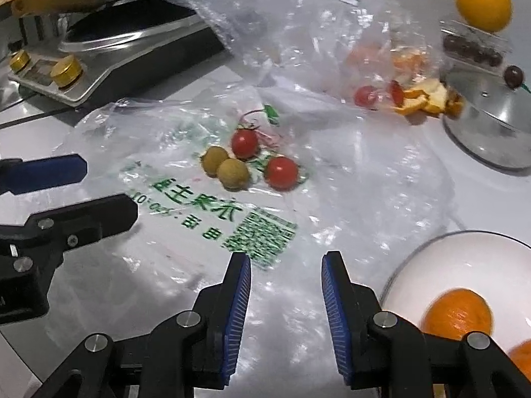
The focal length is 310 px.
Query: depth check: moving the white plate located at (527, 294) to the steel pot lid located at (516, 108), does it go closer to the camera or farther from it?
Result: farther
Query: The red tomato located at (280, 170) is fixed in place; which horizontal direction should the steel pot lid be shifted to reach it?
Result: left
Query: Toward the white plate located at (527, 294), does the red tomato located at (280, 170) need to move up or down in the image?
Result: down
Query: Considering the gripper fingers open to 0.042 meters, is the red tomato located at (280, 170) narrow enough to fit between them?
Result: Yes
